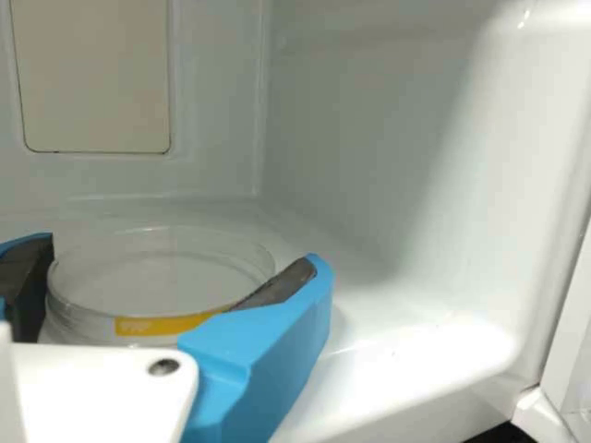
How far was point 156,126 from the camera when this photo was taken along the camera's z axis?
307 mm

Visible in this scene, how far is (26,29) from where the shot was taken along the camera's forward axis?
0.265m

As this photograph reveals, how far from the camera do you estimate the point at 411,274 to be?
0.712 feet

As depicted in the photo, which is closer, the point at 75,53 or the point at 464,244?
the point at 464,244

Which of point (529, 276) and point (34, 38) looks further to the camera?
point (34, 38)

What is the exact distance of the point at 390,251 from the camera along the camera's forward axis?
0.230 m

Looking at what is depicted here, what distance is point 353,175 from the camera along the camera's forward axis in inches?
9.98

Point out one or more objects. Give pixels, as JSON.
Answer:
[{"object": "petri dish", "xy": [153, 278]}]

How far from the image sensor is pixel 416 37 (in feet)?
0.662

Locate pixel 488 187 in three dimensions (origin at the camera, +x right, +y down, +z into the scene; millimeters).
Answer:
(81, -14, 175)

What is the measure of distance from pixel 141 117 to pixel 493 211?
24.3 centimetres

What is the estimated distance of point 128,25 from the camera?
28.1 centimetres

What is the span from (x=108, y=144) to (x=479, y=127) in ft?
0.812

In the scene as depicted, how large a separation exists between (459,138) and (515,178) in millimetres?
32

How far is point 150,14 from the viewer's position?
28.2cm

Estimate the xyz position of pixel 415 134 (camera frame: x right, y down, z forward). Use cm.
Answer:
(6.0, -4.3, 20.8)

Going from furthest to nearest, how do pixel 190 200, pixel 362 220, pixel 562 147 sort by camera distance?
pixel 190 200, pixel 362 220, pixel 562 147
